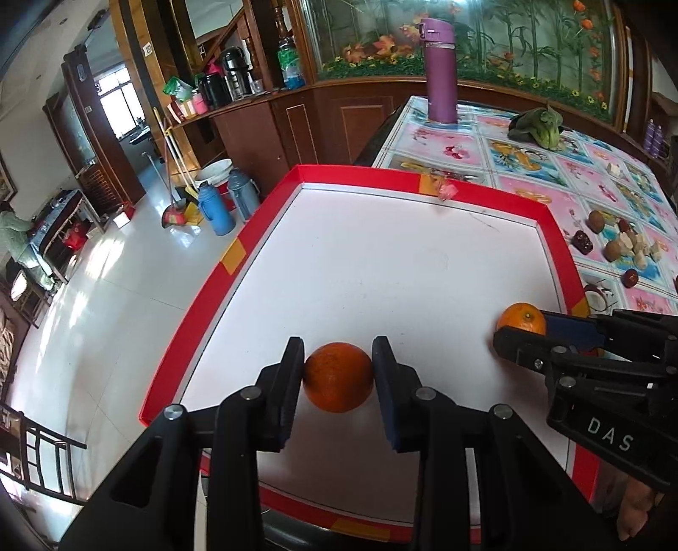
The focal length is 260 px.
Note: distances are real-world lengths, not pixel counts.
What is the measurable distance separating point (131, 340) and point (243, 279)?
4.875ft

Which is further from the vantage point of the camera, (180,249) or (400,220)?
(180,249)

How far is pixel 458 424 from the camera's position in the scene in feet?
0.201

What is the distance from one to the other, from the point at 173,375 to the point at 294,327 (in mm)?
87

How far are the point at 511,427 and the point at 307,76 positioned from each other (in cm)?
152.1

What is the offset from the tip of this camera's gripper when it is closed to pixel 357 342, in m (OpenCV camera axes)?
(0.013, 0.003, 0.022)

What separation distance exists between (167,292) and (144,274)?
0.401m

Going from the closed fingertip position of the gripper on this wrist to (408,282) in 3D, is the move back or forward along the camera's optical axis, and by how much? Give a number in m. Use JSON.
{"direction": "forward", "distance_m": 0.045}

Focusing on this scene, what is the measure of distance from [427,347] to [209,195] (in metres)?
1.546

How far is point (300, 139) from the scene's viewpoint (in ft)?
4.283

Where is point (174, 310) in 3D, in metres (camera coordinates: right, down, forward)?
(-0.876, 0.167, 1.217)

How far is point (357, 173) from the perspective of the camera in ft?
0.783

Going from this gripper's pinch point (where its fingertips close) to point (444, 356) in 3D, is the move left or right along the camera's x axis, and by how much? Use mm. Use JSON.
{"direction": "right", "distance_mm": 64}

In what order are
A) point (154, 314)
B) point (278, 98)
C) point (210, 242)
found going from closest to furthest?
point (278, 98)
point (154, 314)
point (210, 242)

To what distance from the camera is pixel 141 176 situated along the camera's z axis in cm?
274.0

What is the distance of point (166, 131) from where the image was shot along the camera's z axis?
131.0cm

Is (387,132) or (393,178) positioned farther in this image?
(387,132)

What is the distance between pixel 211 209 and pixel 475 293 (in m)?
1.562

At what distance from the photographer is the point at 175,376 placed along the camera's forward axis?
13.5 cm

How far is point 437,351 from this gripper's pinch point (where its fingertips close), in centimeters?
6.2

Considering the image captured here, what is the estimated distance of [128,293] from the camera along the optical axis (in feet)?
4.539

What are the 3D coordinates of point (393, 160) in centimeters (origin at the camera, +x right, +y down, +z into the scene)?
(7.3, -15.1, 30.0)

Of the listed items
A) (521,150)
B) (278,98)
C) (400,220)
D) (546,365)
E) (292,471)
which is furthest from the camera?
(278,98)

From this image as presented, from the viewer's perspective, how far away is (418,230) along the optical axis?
0.685 feet

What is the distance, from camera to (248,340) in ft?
0.529

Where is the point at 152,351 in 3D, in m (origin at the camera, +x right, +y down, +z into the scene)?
(-0.948, 0.370, 1.064)

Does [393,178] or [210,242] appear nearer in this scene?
[393,178]
